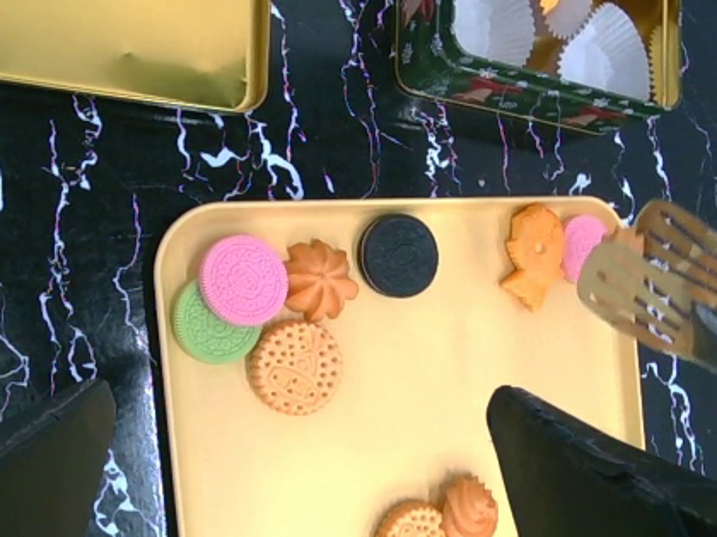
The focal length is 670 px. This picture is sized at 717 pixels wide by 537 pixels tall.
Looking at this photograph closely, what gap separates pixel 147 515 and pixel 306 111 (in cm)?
22.0

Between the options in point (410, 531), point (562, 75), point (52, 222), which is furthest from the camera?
point (562, 75)

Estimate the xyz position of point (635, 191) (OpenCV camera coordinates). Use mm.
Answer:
(190, -52, 475)

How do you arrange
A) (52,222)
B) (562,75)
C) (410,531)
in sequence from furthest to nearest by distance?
(562,75)
(410,531)
(52,222)

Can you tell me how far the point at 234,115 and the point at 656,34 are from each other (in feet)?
0.911

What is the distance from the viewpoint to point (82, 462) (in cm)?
12.3

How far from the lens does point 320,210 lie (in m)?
0.352

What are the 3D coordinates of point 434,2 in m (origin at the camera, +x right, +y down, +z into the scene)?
(0.038, -0.135, 0.350)

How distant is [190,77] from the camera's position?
0.326 meters

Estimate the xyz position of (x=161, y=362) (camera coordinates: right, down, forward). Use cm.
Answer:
(-9.2, 4.4, 30.1)

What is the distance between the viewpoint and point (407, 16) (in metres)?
0.377

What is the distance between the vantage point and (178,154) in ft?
1.060

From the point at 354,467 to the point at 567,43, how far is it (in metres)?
0.275

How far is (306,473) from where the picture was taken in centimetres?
33.7

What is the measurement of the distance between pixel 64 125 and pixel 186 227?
0.072 meters

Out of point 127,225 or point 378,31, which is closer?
point 127,225

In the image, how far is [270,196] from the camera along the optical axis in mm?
345

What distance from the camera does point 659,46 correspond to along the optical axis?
17.23 inches

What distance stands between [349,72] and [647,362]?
0.932ft

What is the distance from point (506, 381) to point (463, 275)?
7.0cm

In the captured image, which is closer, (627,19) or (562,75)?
(562,75)

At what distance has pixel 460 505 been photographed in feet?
1.182
